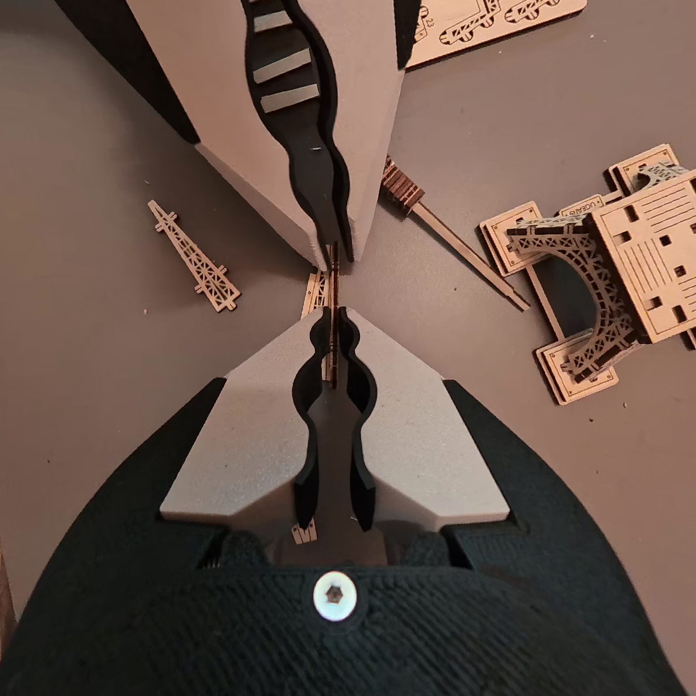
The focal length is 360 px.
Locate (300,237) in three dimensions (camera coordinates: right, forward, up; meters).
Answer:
(-0.018, 0.132, 0.041)

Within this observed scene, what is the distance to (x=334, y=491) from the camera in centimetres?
15.9

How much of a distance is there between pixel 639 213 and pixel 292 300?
12.8 centimetres

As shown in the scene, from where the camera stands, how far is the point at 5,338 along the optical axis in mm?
162

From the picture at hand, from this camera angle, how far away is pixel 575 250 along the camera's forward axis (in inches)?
5.32

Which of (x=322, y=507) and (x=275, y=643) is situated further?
(x=322, y=507)

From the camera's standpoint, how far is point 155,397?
161mm

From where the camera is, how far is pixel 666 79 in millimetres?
160

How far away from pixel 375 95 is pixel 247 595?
0.122 m

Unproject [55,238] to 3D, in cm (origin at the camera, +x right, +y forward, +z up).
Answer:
(-13.7, 16.3, 5.1)

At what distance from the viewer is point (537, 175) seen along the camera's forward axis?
0.160 metres

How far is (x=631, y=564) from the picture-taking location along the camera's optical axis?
0.157 metres

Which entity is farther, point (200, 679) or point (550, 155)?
point (550, 155)

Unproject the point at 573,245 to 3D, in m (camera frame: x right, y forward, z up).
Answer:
(0.081, 0.135, 0.037)

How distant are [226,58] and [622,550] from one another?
22.4 centimetres

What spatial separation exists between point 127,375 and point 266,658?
150 mm

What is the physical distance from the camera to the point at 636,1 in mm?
161

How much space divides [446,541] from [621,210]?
0.401 feet

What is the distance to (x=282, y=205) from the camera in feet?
0.391

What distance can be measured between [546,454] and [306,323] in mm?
118

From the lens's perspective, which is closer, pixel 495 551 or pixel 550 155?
pixel 495 551
